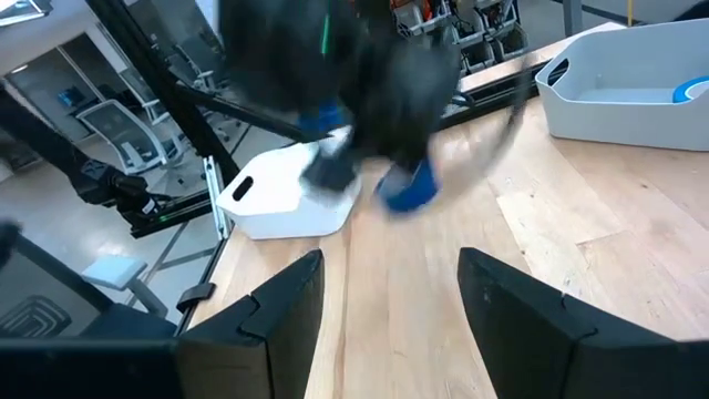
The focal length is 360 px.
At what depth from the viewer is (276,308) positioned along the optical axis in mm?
68

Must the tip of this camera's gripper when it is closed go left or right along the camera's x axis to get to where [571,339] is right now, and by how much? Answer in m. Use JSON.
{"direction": "right", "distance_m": 0.025}

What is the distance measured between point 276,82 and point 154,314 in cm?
114.6

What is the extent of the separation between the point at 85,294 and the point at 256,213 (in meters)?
1.002

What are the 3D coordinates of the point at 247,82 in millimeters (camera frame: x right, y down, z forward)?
(-61, -67, 201)

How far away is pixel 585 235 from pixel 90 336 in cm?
136.1

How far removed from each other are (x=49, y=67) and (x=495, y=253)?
224.79 inches

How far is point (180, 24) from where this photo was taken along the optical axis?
184.94 inches

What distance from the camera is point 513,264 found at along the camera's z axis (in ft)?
1.132

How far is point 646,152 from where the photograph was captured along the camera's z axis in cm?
38.5

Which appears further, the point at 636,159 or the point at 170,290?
the point at 170,290

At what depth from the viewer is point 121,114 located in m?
3.074

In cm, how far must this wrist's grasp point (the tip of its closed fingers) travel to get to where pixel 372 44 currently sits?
15.7

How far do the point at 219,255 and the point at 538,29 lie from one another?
9.829 feet

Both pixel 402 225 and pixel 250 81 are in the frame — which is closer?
pixel 250 81

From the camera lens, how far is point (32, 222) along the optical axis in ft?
11.822

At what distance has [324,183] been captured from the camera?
0.291m

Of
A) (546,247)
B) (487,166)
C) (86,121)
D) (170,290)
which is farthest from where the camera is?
(86,121)

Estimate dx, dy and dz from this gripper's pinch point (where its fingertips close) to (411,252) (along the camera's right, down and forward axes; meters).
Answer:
(0.054, 0.039, 0.304)

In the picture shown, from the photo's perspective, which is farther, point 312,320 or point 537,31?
point 537,31

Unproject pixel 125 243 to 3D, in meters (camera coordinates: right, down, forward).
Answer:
(-1.900, 0.338, 2.946)

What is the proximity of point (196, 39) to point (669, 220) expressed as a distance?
5381 millimetres

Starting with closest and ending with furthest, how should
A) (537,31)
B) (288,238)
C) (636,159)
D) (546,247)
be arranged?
(546,247)
(636,159)
(288,238)
(537,31)

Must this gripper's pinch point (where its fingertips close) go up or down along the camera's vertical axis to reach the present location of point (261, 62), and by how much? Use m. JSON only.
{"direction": "up", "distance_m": 0.093}

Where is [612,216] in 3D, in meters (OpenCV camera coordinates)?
(0.245, 0.014, 0.340)

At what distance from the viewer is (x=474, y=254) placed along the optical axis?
10.0cm

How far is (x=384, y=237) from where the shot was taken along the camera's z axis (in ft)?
1.480
